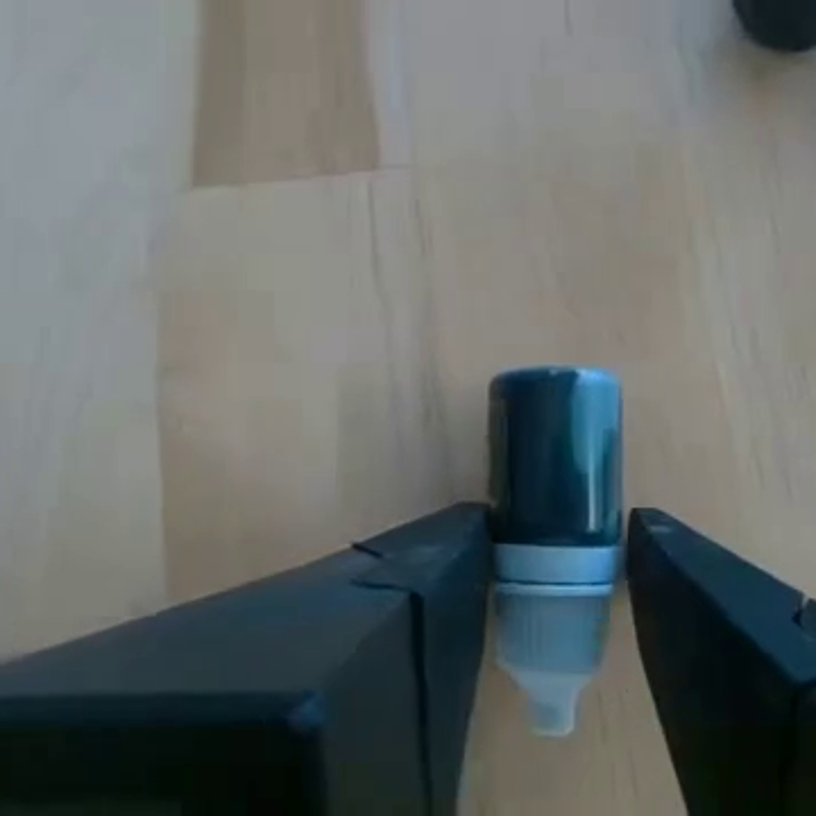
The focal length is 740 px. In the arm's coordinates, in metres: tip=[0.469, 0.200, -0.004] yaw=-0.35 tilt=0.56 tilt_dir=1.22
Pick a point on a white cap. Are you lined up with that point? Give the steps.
White cap: pixel (551, 613)
Spot straight below the gripper: (567, 535)
Error right in the image ≈ -0.004 m
Error up in the image ≈ -0.010 m
Image right, in the arm's axes = (cos(yaw), sin(yaw)) = (cos(-0.35), sin(-0.35)) = (0.939, -0.343)
Image up, in the arm's axes = (-sin(yaw), cos(yaw)) = (0.343, 0.939)
Move = error right · image right + error up · image up = -0.004 · (0.939, -0.343) + (-0.010) · (0.343, 0.939) = (-0.007, -0.008) m
Goal = tip + move = (0.469, 0.200) + (-0.007, -0.008) = (0.462, 0.192) m
Distance to move = √((-0.007)² + (-0.008)²) = 0.011 m
Lined up (within 0.02 m)? 0.011 < 0.02, so yes
